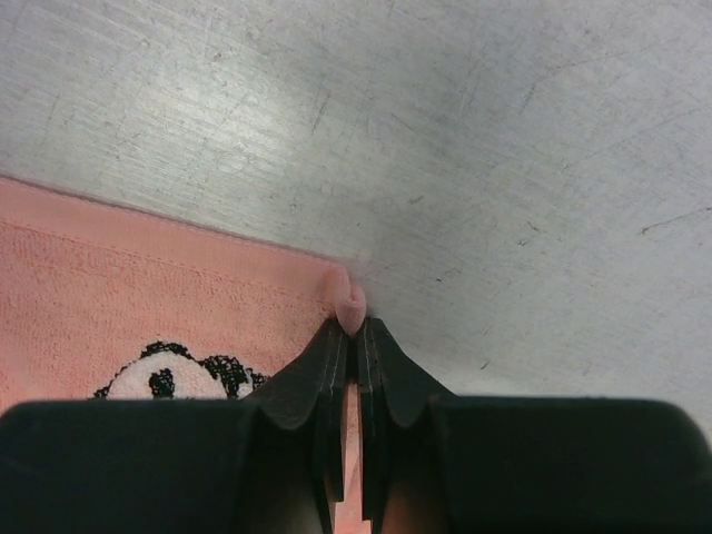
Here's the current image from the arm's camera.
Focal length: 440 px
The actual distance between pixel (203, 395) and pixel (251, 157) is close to 9.2 centimeters.
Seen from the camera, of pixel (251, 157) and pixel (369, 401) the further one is pixel (251, 157).
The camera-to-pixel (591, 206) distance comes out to 12.7 centimeters.
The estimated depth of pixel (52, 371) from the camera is 15.6 centimeters.
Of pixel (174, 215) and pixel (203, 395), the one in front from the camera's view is pixel (174, 215).
